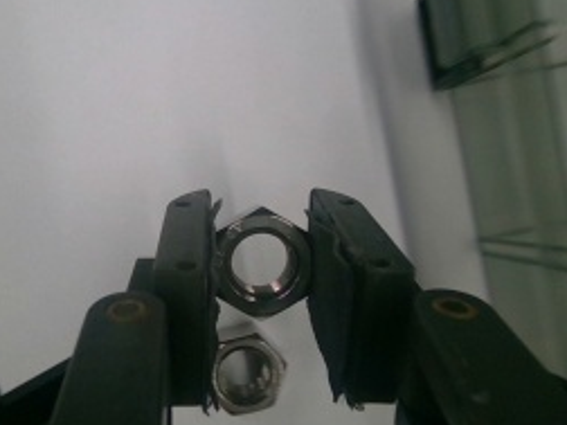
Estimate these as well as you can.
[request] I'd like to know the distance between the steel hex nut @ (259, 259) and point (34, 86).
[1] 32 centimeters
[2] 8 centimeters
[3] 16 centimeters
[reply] [2]
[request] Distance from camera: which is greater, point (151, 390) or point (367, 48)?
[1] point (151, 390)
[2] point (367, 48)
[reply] [2]
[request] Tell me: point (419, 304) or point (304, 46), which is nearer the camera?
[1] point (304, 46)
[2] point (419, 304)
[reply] [2]
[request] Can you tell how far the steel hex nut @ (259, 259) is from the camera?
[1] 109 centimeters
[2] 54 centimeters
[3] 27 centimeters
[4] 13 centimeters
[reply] [4]
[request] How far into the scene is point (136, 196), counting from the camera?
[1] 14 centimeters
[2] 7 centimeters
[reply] [1]
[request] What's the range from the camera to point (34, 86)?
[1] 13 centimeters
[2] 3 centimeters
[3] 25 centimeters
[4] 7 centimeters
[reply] [1]
